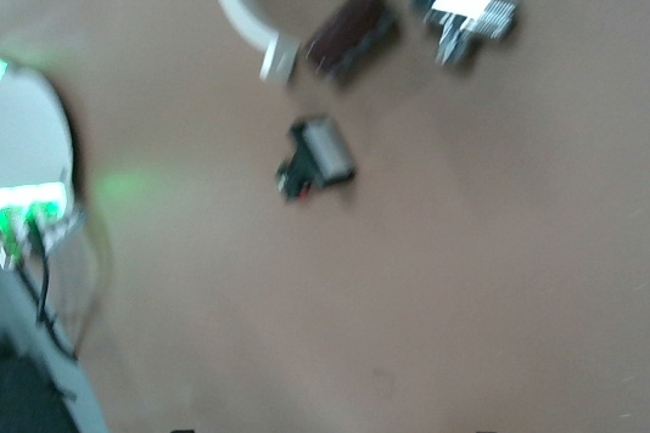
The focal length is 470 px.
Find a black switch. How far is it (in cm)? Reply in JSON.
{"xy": [313, 159], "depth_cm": 32.7}
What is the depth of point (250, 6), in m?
0.35
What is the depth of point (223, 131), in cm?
40.8
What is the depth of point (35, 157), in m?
0.49
